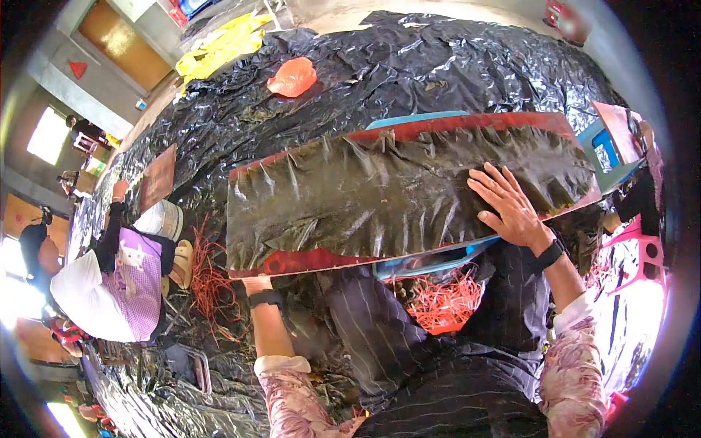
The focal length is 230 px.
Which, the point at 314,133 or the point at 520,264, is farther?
the point at 314,133

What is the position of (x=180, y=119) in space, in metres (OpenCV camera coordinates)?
(-1.207, -0.762, 1.318)

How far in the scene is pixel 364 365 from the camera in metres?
0.350

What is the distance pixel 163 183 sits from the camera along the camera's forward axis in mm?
685

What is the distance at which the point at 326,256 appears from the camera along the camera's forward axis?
0.371 m

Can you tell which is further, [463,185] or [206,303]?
[206,303]

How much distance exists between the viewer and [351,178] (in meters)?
0.398

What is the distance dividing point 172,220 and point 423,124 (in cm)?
122.8

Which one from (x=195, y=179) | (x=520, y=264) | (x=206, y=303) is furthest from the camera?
(x=195, y=179)

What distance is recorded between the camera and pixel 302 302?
0.744 meters

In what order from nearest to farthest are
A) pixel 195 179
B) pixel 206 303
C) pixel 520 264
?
pixel 520 264
pixel 206 303
pixel 195 179

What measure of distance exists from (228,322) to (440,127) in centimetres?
103.4

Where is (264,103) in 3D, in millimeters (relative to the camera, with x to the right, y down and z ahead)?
(-409, -644, 1120)

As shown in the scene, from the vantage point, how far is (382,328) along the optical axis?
1.171 ft

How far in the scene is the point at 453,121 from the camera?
0.378 metres

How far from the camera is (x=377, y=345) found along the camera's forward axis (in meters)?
0.344

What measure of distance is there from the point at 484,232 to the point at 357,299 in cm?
24.8

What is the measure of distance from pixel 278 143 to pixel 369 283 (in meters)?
0.870

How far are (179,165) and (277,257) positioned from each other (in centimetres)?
126.5

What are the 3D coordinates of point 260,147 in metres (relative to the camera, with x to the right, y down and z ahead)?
(-0.378, -0.346, 1.047)

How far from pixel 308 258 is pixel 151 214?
3.277 ft

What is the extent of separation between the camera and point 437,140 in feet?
1.204

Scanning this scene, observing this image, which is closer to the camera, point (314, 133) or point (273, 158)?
point (273, 158)
